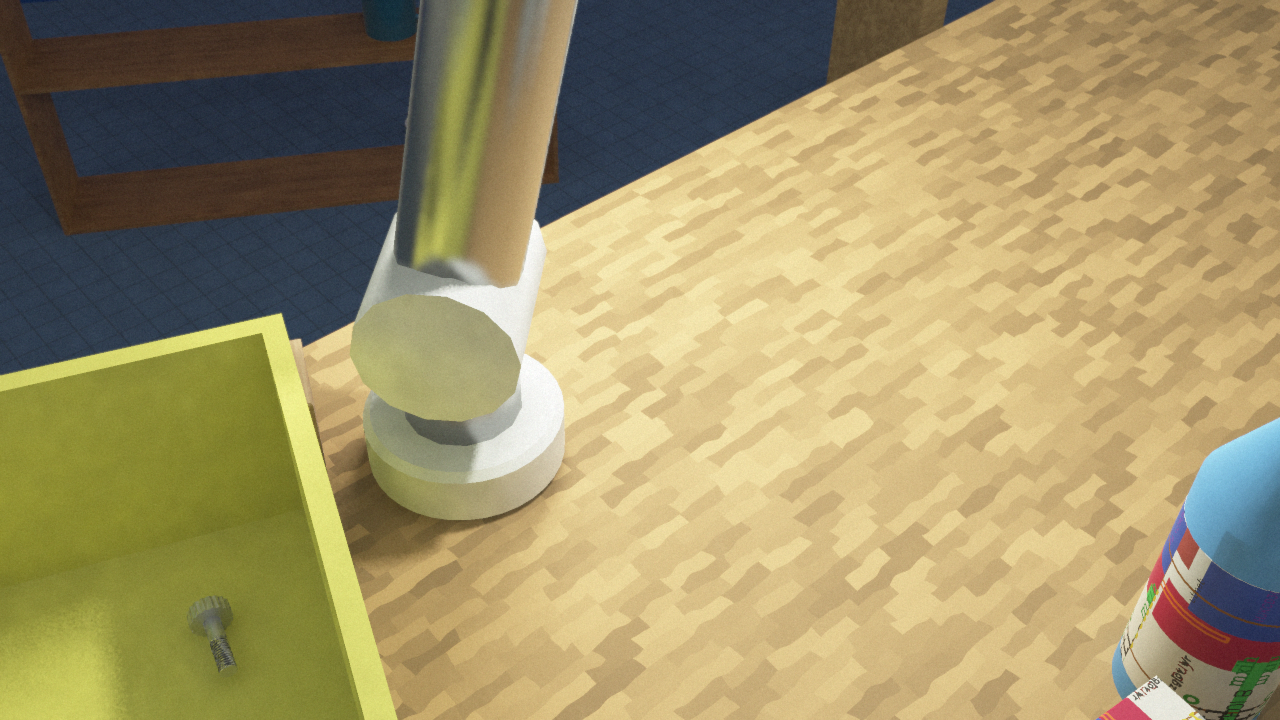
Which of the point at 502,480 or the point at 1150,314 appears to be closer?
the point at 502,480

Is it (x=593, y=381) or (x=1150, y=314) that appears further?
(x=1150, y=314)

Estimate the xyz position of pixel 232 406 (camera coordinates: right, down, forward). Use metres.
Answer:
(-0.185, 0.021, 0.583)

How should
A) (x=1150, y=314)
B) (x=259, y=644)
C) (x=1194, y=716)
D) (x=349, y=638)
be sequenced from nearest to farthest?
(x=349, y=638) < (x=1194, y=716) < (x=259, y=644) < (x=1150, y=314)

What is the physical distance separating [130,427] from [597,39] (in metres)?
2.362

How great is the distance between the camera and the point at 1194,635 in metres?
0.519

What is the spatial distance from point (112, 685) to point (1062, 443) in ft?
1.593

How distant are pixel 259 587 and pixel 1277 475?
0.439 m

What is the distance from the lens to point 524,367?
674 millimetres

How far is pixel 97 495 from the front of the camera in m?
0.587

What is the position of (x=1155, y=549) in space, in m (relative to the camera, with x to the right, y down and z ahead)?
(0.256, 0.094, 0.638)

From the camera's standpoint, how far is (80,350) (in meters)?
2.045

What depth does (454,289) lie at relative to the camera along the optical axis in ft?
1.823

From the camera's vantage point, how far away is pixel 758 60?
9.052 feet

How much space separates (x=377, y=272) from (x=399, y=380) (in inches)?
1.98

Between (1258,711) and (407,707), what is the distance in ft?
1.202

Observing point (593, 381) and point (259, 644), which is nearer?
point (259, 644)

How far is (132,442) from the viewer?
0.575m

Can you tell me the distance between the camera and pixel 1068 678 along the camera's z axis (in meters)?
0.582

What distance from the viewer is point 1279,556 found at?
47.4 cm

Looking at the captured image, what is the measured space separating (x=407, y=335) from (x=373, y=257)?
1714 mm

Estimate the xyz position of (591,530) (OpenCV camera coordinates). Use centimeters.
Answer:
(-2.4, 8.5, 64.0)

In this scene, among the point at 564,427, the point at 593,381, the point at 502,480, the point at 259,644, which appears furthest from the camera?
the point at 593,381
